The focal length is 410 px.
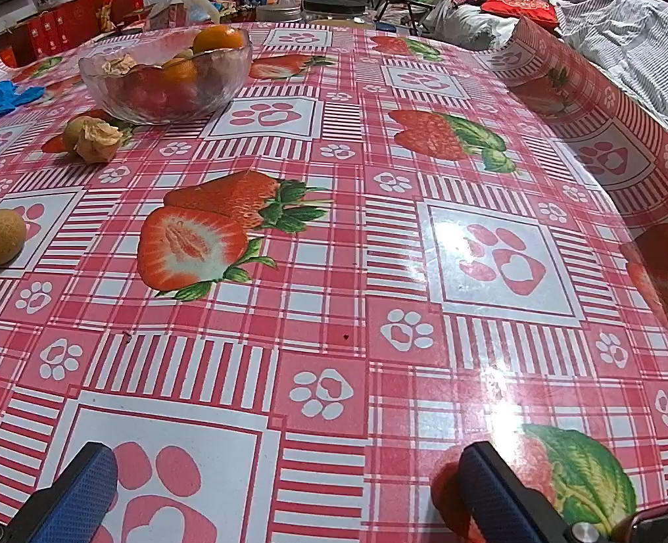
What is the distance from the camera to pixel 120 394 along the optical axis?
0.114m

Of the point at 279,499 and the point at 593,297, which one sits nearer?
the point at 279,499

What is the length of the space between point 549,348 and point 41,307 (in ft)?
0.686

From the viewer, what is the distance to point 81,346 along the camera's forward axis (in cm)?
12.6

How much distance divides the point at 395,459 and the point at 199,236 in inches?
4.74

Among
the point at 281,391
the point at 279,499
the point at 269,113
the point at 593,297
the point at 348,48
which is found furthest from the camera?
the point at 348,48

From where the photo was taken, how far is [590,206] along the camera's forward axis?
225 mm

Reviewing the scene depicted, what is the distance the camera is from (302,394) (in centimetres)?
12.2

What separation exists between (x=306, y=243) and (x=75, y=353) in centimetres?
10.3

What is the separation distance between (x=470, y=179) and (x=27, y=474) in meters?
0.251

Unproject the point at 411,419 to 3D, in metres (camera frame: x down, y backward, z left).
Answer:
(0.045, -0.120, -0.025)

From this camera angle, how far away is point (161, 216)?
0.179 meters

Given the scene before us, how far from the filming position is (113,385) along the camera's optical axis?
11.6 cm

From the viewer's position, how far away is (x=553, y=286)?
0.169m

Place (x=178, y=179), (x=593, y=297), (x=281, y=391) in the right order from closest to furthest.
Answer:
(x=281, y=391) → (x=593, y=297) → (x=178, y=179)

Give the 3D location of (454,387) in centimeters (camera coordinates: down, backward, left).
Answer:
(3.8, -12.9, -4.2)

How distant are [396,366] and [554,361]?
2.63 inches

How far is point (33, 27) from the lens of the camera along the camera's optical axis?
4.076 feet

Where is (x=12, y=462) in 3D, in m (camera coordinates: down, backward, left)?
(0.059, -0.090, 0.105)

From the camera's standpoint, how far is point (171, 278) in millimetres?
152

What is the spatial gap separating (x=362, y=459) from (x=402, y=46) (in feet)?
1.548

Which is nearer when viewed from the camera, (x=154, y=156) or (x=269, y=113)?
(x=154, y=156)
